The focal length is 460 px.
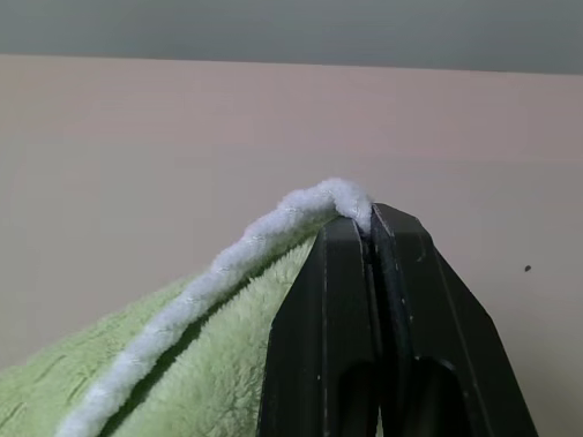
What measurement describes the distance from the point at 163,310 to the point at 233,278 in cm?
1.4

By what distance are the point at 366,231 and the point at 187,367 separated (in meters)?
0.04

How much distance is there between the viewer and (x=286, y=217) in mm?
93

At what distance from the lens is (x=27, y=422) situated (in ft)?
0.33

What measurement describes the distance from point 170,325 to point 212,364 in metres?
0.01

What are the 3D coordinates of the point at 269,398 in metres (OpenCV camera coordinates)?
(-0.003, 0.023, 0.059)

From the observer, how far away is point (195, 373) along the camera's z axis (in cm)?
8.1

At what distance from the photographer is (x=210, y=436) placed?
0.07 m

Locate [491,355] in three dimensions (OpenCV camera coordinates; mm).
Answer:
(27, 18, 60)

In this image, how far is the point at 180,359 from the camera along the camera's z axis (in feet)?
0.28

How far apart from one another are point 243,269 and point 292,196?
0.060ft

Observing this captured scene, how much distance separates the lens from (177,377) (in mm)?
81

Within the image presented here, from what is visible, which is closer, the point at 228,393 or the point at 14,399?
the point at 228,393

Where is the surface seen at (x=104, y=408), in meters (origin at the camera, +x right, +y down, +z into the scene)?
(-0.033, 0.033, 0.083)

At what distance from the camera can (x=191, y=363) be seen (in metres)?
0.08

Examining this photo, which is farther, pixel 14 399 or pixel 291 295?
pixel 14 399

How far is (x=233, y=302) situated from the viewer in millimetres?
88

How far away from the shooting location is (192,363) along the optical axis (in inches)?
3.24
